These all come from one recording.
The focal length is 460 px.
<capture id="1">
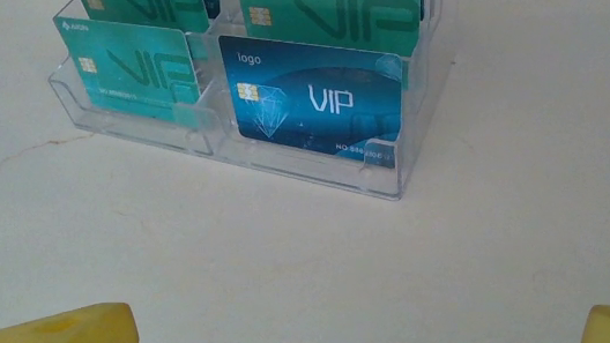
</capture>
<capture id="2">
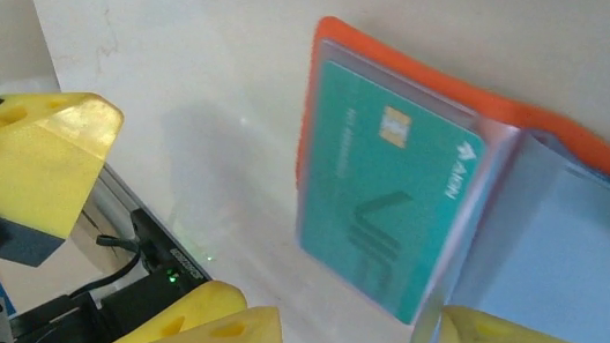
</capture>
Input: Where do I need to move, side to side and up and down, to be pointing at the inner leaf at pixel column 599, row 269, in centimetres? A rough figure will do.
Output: 6 to the right, then 0 up
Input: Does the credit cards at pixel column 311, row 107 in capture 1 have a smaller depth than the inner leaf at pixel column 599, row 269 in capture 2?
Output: no
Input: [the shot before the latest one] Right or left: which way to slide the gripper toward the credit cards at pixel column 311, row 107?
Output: left
